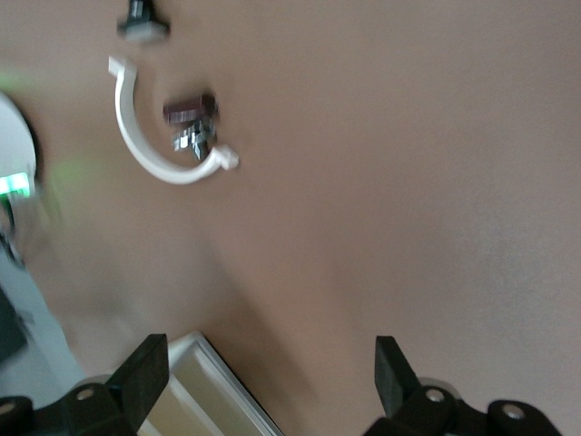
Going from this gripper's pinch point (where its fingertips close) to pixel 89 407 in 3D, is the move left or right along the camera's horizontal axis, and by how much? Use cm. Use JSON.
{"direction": "left", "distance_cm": 4.8}

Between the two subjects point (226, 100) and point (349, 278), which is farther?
point (349, 278)

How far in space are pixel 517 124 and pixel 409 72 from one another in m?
0.107

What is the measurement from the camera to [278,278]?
1.597 feet

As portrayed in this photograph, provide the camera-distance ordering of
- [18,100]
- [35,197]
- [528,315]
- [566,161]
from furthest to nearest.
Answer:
[35,197]
[18,100]
[528,315]
[566,161]

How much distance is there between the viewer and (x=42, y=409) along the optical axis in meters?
0.107

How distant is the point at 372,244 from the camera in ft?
1.350

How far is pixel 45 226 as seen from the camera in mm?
651

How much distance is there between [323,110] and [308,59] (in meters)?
0.052

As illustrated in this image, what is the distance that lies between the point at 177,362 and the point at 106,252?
0.232 meters

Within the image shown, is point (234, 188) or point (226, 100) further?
point (234, 188)

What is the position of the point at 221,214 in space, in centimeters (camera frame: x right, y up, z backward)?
(-9.7, 1.0, -48.0)

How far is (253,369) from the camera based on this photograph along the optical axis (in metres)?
0.587

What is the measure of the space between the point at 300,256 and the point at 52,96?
433mm

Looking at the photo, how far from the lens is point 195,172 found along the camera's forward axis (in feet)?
1.450

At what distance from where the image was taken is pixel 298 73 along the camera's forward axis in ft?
1.199

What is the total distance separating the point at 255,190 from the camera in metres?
0.443

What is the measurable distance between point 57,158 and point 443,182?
57.5 cm

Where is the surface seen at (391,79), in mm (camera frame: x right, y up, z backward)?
(94, 136, -335)

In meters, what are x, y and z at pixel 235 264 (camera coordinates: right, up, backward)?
(-0.083, -0.062, -0.507)

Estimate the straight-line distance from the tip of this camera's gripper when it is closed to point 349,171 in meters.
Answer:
0.262

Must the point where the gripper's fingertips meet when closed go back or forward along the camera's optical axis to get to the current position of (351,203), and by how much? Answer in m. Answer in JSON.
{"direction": "forward", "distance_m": 0.237}

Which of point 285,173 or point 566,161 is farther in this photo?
point 285,173

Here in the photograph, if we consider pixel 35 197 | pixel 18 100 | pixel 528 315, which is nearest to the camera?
pixel 528 315

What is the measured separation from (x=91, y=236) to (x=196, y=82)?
0.364 meters

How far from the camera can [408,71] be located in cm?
32.7

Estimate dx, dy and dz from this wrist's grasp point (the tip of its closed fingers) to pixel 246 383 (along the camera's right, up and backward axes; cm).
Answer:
(-7.2, -22.0, -44.7)
